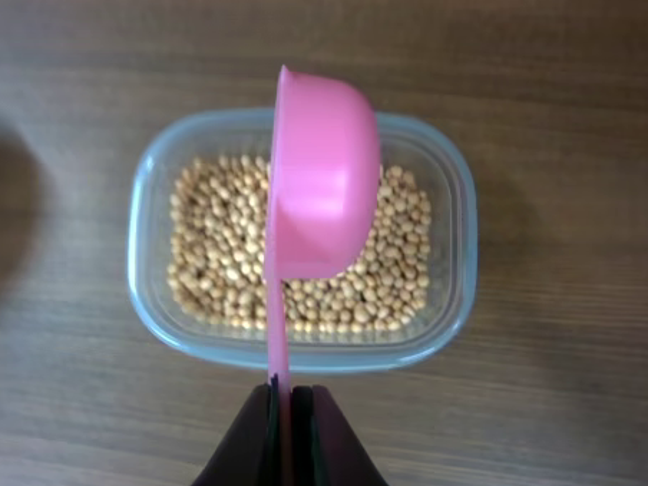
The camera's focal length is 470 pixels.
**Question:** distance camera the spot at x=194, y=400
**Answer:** The depth is 27.4 cm.

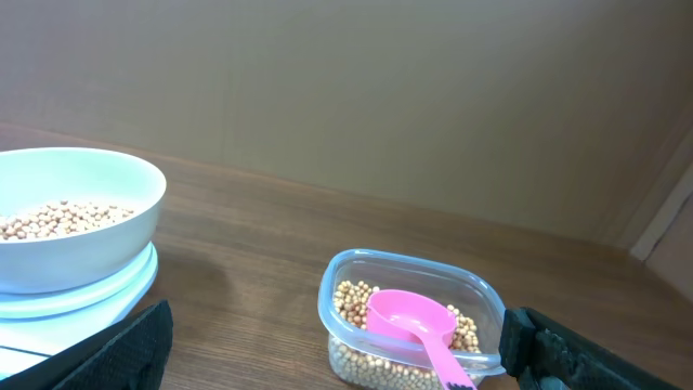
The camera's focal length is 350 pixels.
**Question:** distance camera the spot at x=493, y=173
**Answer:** The depth is 61.2 cm.

